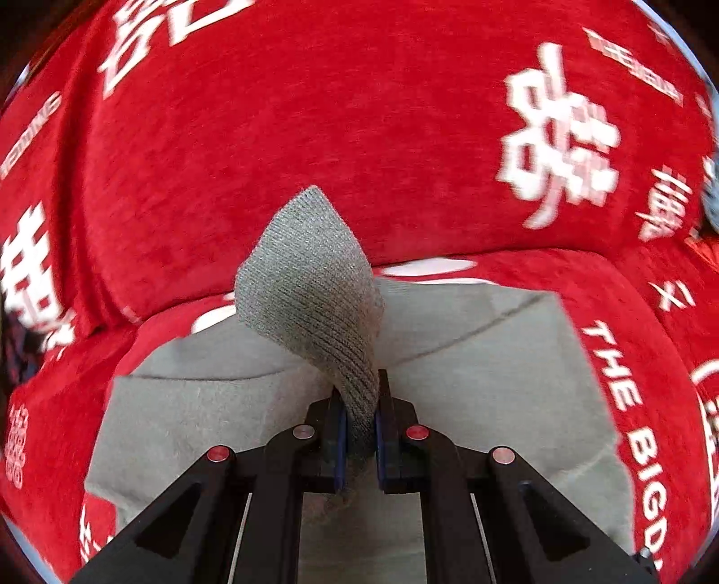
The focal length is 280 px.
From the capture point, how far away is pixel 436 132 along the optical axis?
17.8cm

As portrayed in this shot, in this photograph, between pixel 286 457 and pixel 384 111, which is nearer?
pixel 286 457

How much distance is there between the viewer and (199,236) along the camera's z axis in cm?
21.7

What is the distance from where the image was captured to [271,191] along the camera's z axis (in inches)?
7.84

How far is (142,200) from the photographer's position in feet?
0.61

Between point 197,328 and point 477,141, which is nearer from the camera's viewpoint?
point 477,141

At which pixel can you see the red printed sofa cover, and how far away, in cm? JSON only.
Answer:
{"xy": [314, 112], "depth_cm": 16.6}

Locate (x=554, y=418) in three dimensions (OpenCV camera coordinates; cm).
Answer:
(14.2, 8.3, 15.7)

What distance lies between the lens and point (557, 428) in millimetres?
151

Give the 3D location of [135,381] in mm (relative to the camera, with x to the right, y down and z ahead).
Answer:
(-247, 81, 219)

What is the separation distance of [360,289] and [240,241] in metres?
0.17

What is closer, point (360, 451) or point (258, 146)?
point (360, 451)

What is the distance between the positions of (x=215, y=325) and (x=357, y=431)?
0.23 meters

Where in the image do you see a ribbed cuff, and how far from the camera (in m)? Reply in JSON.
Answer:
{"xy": [314, 287], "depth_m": 0.090}

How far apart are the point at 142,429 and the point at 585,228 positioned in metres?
0.52

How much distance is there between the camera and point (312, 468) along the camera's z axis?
0.218 feet

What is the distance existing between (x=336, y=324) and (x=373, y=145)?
15.8cm

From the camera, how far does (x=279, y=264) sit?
89mm

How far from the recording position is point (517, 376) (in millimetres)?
188
